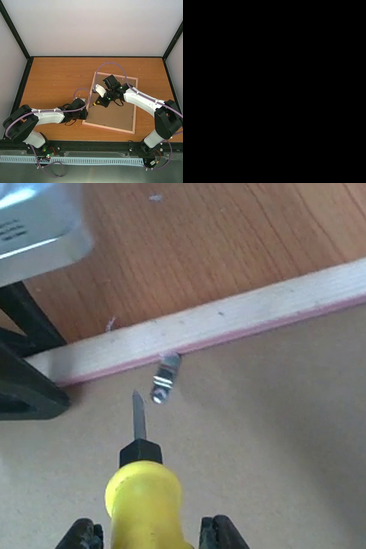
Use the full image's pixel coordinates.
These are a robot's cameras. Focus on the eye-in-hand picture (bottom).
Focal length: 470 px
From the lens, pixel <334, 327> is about 20.3 cm away.
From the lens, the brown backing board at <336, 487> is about 19.0 cm away.
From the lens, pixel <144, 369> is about 21.1 cm away.
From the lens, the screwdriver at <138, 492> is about 10.4 cm away.
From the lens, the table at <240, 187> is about 22.7 cm away.
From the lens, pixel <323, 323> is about 20.4 cm away.
